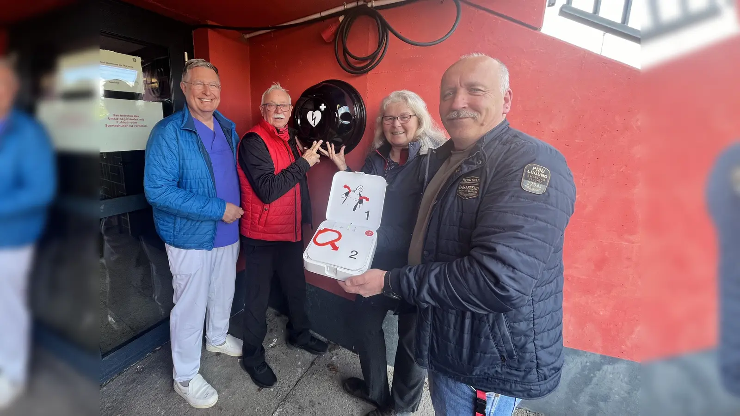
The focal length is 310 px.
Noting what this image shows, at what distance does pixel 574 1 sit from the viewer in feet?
4.96

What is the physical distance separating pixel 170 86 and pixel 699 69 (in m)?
2.81

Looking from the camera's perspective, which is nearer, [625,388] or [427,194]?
[427,194]

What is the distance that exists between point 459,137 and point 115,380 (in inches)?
105

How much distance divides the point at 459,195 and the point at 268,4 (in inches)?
73.4

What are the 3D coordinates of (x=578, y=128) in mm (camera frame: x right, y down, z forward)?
(1071, -407, 1571)

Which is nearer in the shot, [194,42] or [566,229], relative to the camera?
[566,229]

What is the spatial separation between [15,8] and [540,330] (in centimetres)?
133

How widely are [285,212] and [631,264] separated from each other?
200 centimetres

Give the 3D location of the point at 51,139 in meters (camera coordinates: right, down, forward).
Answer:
(-0.23, -0.05, 0.22)

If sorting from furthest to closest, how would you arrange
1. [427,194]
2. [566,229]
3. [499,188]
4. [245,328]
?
[245,328] → [566,229] → [427,194] → [499,188]

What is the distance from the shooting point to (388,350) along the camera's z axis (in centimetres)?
232

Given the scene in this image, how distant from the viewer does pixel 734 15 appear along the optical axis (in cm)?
25

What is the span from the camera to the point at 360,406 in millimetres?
2000

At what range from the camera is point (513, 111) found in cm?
169

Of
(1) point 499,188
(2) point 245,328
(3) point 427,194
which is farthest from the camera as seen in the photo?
(2) point 245,328

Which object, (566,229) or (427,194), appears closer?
(427,194)

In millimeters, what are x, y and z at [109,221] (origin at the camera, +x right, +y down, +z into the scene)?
(-1750, 89, 2061)

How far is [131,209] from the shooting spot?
210cm

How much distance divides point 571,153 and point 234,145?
2024 mm

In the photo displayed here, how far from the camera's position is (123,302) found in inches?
87.4

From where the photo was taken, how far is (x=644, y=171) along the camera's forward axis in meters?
0.34

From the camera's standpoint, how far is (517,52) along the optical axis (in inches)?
64.7
